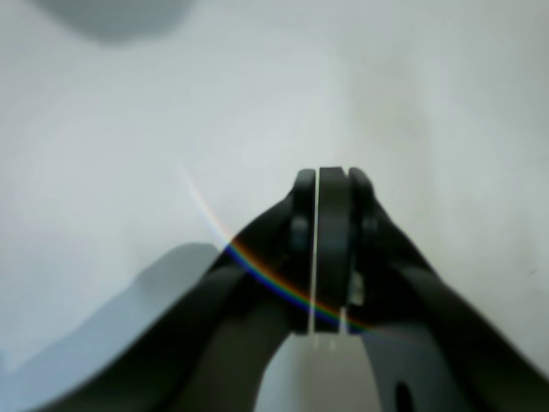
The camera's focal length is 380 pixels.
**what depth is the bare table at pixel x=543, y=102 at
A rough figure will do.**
Measured from the camera, the bare table at pixel x=543, y=102 is 0.27 metres away.

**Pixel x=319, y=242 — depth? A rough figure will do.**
The camera depth at pixel x=319, y=242 is 0.09 metres.

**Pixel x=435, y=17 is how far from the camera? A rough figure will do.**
The camera depth at pixel x=435, y=17 is 0.26 metres.

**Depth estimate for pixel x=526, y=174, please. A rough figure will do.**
The distance between the camera and pixel x=526, y=174 comes out to 0.25 metres.

